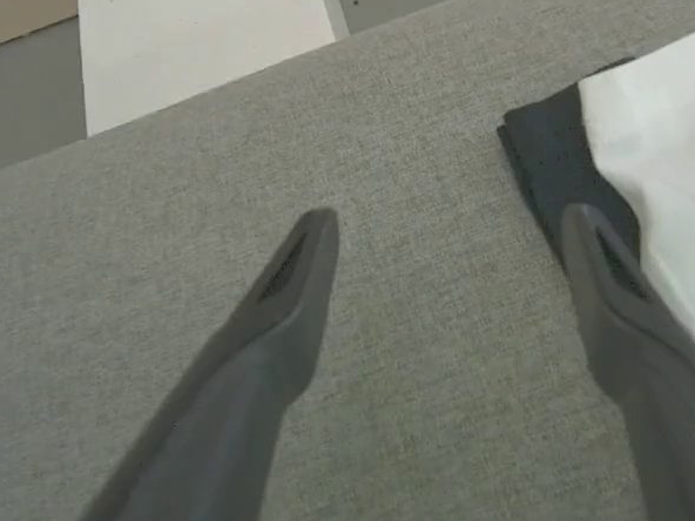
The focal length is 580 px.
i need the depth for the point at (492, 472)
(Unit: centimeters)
It's about 14.3 cm away.
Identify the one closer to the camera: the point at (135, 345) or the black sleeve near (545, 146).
The closer one is the black sleeve near (545, 146).
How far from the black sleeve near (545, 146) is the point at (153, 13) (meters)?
Straight line: 0.471 m.
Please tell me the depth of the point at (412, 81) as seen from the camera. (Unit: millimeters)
About 186 mm.
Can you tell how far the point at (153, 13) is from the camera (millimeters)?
I'd estimate 520 mm.
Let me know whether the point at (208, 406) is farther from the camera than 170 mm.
Nope.
